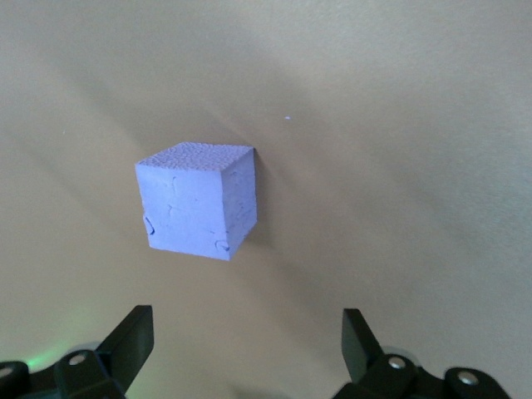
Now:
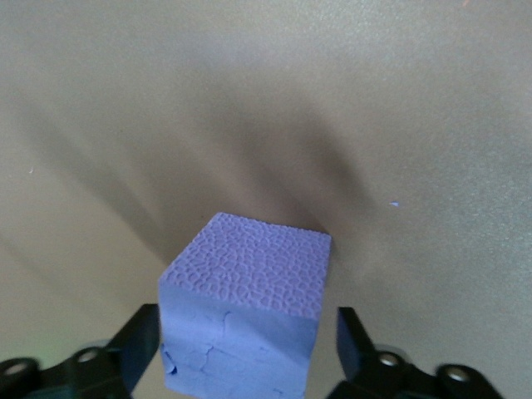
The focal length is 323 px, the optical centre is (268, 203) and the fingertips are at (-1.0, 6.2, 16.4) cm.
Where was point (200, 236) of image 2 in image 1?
[166, 150]
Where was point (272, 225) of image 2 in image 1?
[215, 145]
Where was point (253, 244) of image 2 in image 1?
[198, 152]
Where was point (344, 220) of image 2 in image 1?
[260, 136]
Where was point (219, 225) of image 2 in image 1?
[180, 146]
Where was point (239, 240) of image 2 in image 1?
[190, 150]
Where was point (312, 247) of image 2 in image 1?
[236, 151]
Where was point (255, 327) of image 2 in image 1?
[189, 185]
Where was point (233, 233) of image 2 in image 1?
[187, 149]
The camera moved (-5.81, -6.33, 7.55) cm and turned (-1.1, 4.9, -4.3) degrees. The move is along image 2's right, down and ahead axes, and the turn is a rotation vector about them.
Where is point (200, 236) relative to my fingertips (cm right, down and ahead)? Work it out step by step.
Match in image 1: (166, 150)
Lens distortion: small
With the camera's turn undone = (166, 150) rotated by (1.1, -4.9, 4.3) degrees = (139, 133)
Shift in y = 133 − 236 = -103 px
Pixels from centre = 133 − 203 = -70 px
Depth = (focal length × move down − pixels from centre × move ahead) ÷ shift = (323 × (-6.33) − (-70) × 7.55) ÷ (-103) = (-2044.59 − (-528.5)) ÷ (-103) = -1516.09 ÷ (-103) = 14.7 cm
Right of the camera = (x − centre x) × depth ÷ focal length = (200 − 268) × 14.7 ÷ 323 = -3.1 cm
Down from the camera = (y − centre y) × depth ÷ focal length = (236 − 203) × 14.7 ÷ 323 = 1.5 cm
From the fingertips = (right, down, depth) − fingertips = (-3.1, 1.5, 14.7) − (-1.0, 6.2, 16.4) = (-2.1, -4.7, -1.7) cm
Between the fingers? no
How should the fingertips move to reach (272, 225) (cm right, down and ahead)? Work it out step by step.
Match in image 1: (215, 145)
Lens distortion: small
With the camera's turn undone = (215, 145) rotated by (1.1, -4.9, 4.3) degrees = (191, 133)
Shift in y = 133 − 225 = -92 px
Pixels from centre = 133 − 203 = -70 px
Depth = (focal length × move down − pixels from centre × move ahead) ÷ shift = (323 × (-6.33) − (-70) × 7.55) ÷ (-92) = (-2044.59 − (-528.5)) ÷ (-92) = -1516.09 ÷ (-92) = 16.5 cm
Right of the camera = (x − centre x) × depth ÷ focal length = (272 − 268) × 16.5 ÷ 323 = 0.2 cm
Down from the camera = (y − centre y) × depth ÷ focal length = (225 − 203) × 16.5 ÷ 323 = 1.1 cm
From the fingertips = (right, down, depth) − fingertips = (0.2, 1.1, 16.5) − (-1.0, 6.2, 16.4) = (1.2, -5.1, 0.1) cm
Between the fingers? no
